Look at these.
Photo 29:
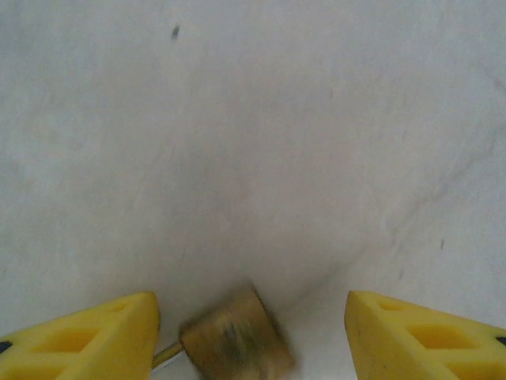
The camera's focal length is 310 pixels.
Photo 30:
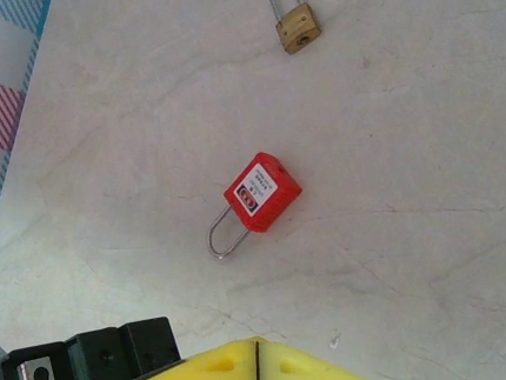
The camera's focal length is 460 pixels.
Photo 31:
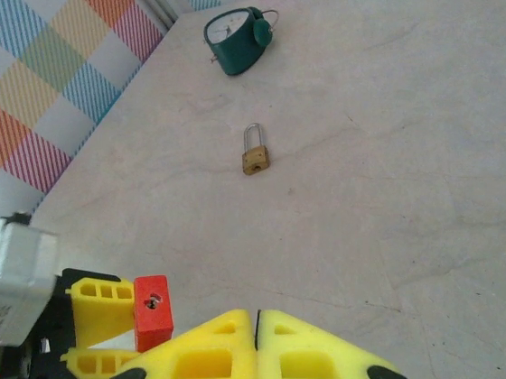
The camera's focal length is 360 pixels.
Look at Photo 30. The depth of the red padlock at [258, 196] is 13in.
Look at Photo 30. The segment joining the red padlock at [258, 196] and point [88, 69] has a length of 13in.
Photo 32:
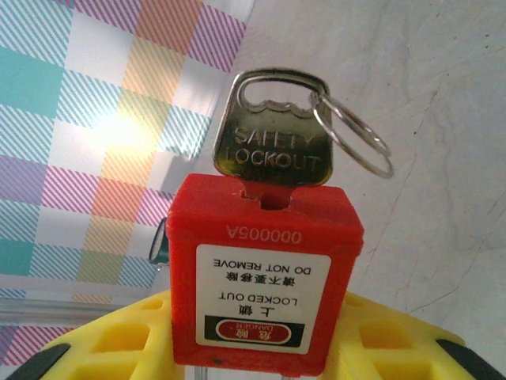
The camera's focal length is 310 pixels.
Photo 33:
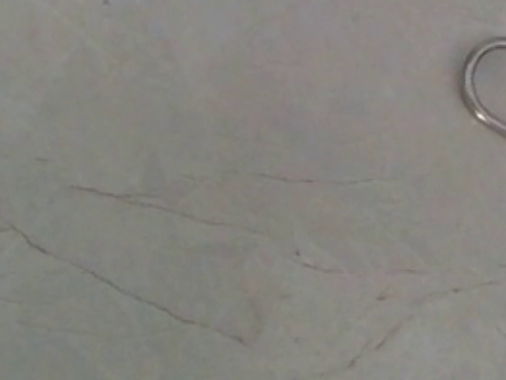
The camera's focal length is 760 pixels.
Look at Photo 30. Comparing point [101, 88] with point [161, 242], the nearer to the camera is point [161, 242].
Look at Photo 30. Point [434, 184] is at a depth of 11in.
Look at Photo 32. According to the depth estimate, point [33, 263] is 25in from the camera.
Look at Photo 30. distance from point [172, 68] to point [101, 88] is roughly 4in
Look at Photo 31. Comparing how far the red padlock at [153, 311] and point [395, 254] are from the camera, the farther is point [395, 254].
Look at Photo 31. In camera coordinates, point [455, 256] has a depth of 10in.
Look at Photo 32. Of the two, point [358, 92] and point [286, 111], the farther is point [358, 92].
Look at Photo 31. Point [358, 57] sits 16in from the camera.
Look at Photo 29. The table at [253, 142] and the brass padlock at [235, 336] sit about 2in from each other.
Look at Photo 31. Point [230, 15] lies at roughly 21in from the camera.
